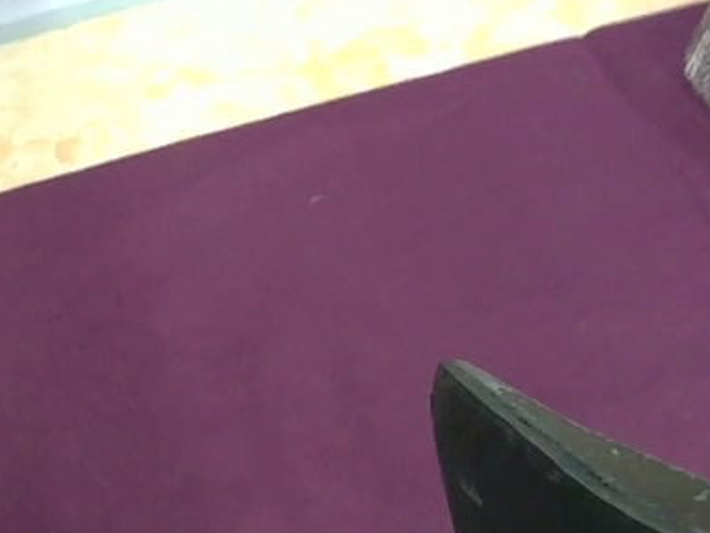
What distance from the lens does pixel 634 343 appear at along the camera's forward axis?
40.2 centimetres

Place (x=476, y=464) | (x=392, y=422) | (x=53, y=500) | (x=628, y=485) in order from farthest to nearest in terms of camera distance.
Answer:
(x=392, y=422) → (x=53, y=500) → (x=476, y=464) → (x=628, y=485)

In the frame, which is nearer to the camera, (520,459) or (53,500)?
(520,459)

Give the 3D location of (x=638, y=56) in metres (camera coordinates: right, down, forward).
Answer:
(0.154, -0.117, 0.488)

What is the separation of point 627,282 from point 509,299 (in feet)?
0.19

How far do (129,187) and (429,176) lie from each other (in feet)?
0.52

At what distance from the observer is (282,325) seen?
385 millimetres

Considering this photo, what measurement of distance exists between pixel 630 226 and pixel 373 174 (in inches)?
5.06

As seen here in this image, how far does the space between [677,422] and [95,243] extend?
0.924ft

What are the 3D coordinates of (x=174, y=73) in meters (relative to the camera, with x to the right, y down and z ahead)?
(-0.104, -0.111, 0.453)

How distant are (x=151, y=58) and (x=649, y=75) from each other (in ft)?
0.91

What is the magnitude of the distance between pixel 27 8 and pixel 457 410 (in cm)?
44.3

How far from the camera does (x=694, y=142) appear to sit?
18.19 inches

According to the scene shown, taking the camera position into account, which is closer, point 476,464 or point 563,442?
point 563,442

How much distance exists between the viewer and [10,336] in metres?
0.36

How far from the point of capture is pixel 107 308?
1.239 ft

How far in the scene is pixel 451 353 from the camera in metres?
0.39

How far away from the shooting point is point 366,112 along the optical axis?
45.1 centimetres

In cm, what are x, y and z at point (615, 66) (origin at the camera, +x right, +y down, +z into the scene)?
(14.1, -11.1, 48.3)

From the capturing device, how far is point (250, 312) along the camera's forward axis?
38.6 cm

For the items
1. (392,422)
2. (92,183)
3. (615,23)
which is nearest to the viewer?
(392,422)

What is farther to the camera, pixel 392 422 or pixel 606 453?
pixel 392 422

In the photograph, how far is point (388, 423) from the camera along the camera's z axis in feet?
1.21
